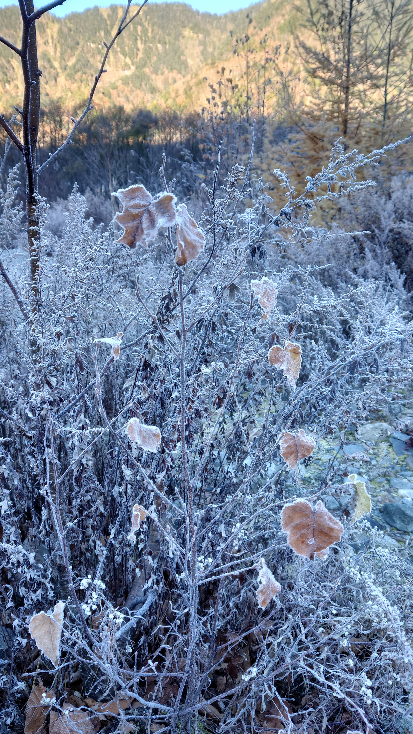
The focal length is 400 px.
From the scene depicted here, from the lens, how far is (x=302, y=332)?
282 cm

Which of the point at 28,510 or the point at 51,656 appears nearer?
the point at 51,656

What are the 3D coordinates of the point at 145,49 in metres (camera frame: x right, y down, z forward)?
(-4.20, -21.80, 27.36)

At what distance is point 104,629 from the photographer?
935 millimetres

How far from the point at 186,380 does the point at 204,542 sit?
1.51ft

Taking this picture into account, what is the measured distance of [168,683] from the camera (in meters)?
1.30

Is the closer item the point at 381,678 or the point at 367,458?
the point at 381,678

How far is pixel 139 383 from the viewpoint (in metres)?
1.00

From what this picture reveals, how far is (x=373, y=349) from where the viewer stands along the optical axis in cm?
133

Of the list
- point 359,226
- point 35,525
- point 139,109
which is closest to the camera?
point 35,525

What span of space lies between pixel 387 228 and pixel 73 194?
2890mm

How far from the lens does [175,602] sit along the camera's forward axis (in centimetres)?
148

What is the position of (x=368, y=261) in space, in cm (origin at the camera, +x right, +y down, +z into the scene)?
(152, -99, 374)

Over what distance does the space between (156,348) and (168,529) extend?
47 centimetres

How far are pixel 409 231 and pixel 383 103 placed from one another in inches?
190

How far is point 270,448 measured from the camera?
1206 millimetres

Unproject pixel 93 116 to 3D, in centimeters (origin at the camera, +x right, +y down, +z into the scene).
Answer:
(-512, -1139, 1813)

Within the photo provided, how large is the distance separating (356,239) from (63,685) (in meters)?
4.43

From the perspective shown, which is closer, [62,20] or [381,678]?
[381,678]

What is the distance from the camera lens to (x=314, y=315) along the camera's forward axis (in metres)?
2.92

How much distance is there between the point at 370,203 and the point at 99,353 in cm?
387

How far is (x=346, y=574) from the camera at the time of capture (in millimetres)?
1212

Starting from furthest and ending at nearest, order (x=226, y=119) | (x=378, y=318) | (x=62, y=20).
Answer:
(x=62, y=20), (x=226, y=119), (x=378, y=318)
